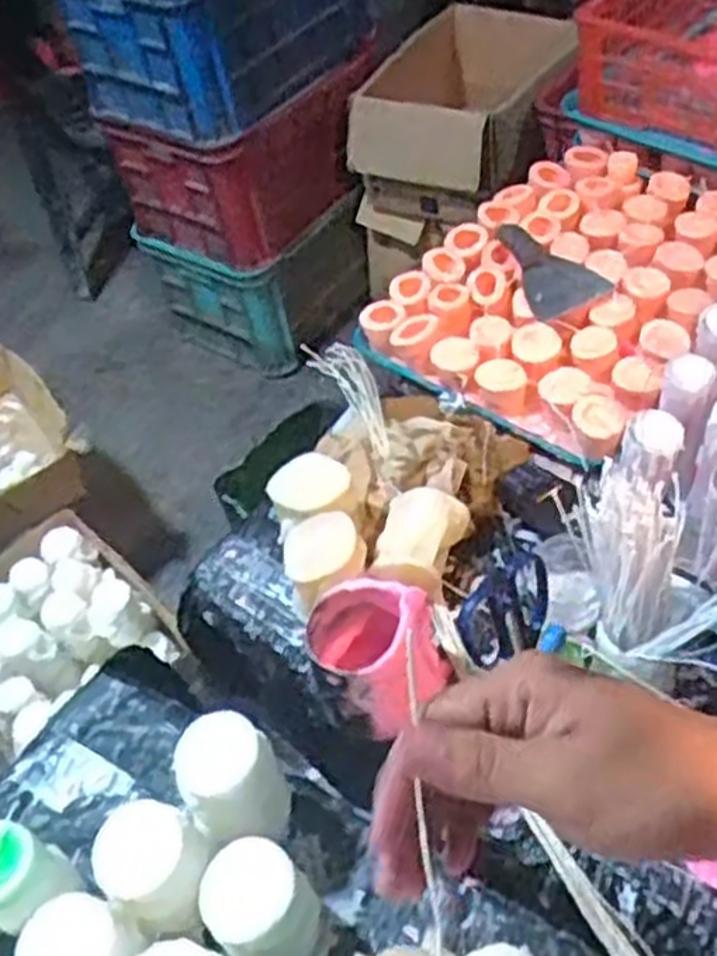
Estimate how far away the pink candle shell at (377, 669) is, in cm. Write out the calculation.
Edge pixels: (333, 586), (429, 702)
True span ≈ 11.5 cm
Apparent span = sqrt((429 - 333)^2 + (702 - 586)^2) = 151 px
Focal length ≈ 970 px
Distance = focal length * true span / apparent span = 970 * 11.5 / 151 = 73.9 cm
